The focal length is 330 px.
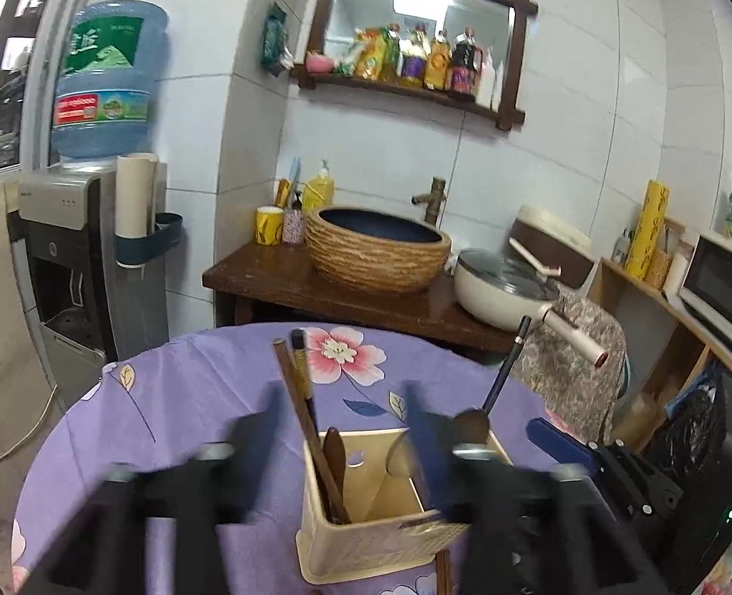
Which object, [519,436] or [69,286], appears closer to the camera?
[519,436]

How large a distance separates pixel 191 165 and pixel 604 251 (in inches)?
56.25

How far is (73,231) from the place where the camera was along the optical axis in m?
0.457

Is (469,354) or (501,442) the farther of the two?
(469,354)

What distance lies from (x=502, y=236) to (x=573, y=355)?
0.525 m

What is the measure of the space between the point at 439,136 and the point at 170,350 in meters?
0.967

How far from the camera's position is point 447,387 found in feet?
1.660

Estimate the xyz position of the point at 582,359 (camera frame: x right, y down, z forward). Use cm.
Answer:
(55.4, 15.2, 69.9)

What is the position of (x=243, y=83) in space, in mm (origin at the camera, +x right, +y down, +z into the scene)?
(-290, -530, 648)

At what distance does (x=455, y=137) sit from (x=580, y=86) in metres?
0.560

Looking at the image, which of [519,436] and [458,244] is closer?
[519,436]

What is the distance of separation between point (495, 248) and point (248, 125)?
2.912 feet

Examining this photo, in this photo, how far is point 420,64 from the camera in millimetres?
798

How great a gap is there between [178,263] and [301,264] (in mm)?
341

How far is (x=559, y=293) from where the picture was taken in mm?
728

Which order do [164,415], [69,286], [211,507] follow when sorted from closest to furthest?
1. [211,507]
2. [164,415]
3. [69,286]

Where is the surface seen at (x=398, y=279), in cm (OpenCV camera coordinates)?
(7.3, -4.2, 74.0)

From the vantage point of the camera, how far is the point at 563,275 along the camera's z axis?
0.861 meters

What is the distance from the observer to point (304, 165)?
1038 millimetres

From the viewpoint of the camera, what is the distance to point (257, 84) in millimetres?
716

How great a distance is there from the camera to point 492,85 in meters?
0.807

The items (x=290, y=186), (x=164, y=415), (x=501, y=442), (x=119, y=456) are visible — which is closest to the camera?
(x=119, y=456)

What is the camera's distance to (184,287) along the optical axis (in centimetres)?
81.0
